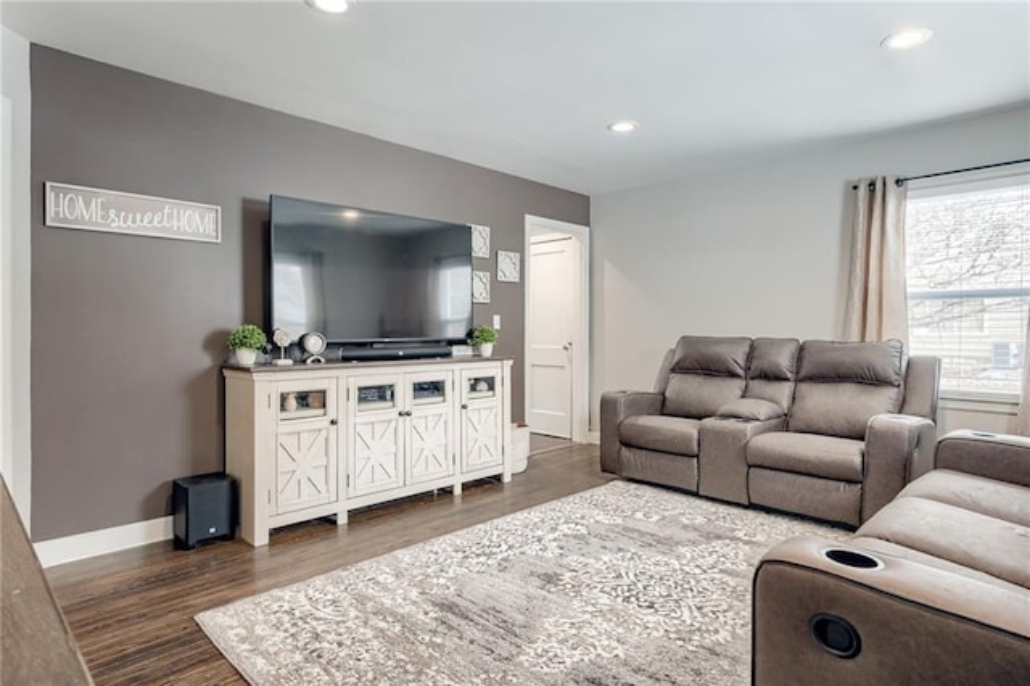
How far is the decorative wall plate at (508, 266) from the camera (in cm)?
498.0
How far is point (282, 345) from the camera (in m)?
3.335
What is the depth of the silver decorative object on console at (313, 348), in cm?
348.2
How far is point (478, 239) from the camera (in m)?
4.748
